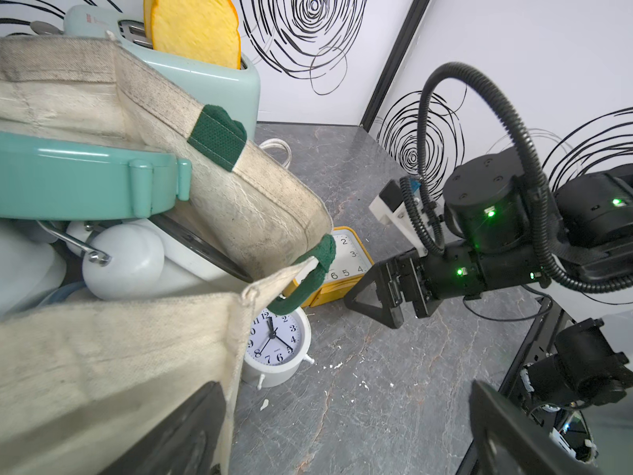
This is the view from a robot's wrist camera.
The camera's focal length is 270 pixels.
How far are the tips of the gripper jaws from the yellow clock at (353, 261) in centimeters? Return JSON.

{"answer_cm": 33.3}

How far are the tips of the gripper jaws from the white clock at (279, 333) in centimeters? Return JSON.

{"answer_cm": 23.3}

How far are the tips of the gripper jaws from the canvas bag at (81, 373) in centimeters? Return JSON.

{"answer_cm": 9.7}

